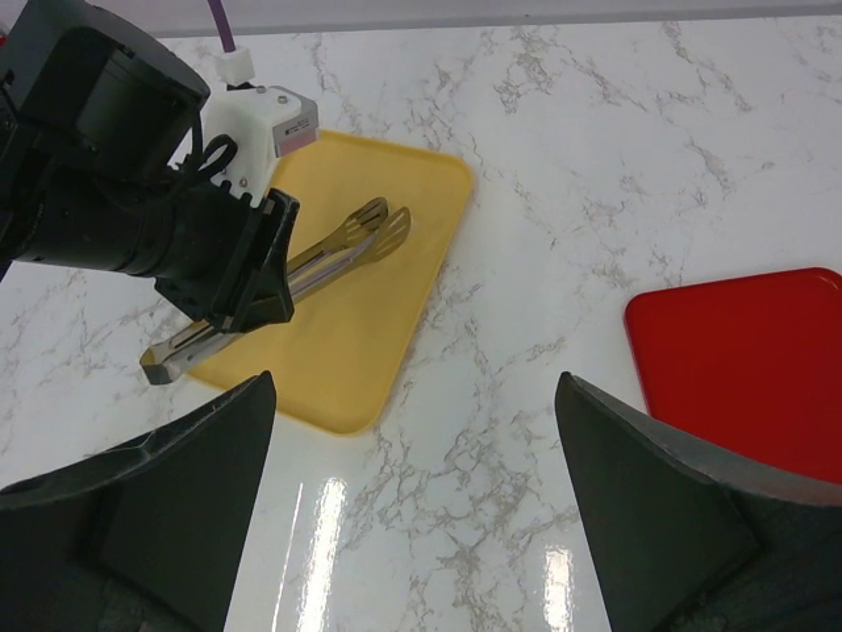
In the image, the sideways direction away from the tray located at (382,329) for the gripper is right.
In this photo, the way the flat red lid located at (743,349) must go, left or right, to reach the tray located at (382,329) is left.
